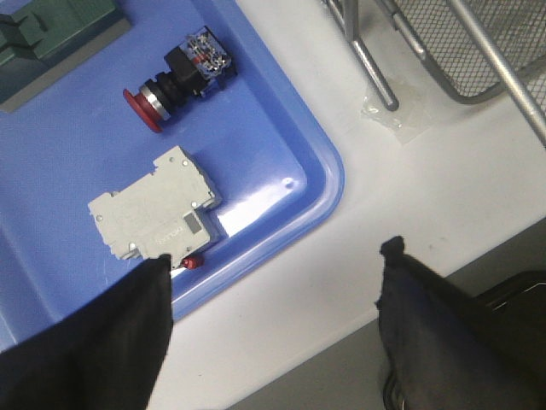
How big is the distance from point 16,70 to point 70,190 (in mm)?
92

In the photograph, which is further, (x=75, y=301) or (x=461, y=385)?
(x=75, y=301)

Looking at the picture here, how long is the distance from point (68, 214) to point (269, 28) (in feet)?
0.684

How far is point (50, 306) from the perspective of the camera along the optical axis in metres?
0.309

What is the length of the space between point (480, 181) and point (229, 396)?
0.234 m

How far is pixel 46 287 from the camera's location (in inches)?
12.26

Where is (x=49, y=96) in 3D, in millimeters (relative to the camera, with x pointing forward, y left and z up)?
(329, 175, 70)

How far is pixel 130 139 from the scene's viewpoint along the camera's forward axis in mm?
321

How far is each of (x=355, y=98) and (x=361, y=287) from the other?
0.138 metres

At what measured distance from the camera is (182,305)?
0.914 feet

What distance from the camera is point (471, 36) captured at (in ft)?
0.603

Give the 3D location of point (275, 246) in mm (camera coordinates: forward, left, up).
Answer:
(278, -1, -40)

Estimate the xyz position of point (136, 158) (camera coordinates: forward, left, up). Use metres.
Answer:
(0.319, 0.104, 0.021)

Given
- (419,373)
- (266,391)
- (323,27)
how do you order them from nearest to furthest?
(419,373)
(266,391)
(323,27)

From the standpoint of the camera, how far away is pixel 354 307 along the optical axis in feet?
0.975

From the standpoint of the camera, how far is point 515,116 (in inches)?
11.87

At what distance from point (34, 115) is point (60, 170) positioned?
0.049 m

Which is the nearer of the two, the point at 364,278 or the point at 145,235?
the point at 145,235

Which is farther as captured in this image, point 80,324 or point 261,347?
point 261,347

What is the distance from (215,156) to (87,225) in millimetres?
109

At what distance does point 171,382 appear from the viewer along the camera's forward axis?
301 mm

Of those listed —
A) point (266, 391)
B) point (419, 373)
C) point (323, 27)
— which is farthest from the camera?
point (323, 27)

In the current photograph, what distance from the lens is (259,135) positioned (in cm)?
31.4
